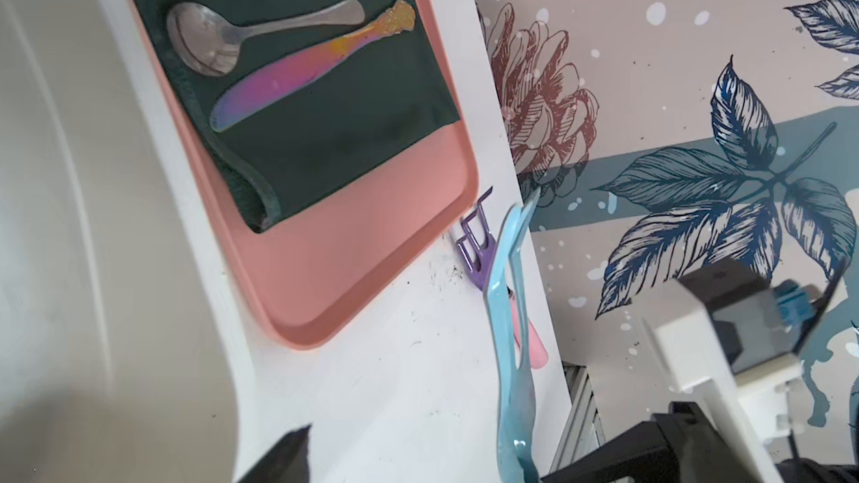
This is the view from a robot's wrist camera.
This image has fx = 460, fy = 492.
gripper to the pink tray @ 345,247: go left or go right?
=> Relative to my fingers, the pink tray @ 345,247 is on my left.
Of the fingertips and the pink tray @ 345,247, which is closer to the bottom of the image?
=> The fingertips are nearer the bottom of the image than the pink tray @ 345,247.
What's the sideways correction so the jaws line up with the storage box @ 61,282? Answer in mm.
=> For the fingers to line up with the storage box @ 61,282, the hand should shift 161mm to the left.
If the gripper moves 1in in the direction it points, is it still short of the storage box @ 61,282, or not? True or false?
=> true
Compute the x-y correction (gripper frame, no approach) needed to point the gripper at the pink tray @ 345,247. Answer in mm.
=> The alignment correction needed for the pink tray @ 345,247 in the tool frame is 104mm to the left and 90mm down.
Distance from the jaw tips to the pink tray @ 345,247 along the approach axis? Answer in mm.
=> Counting only the direction the gripper points, the pink tray @ 345,247 is ahead of the jaw tips by 202mm.
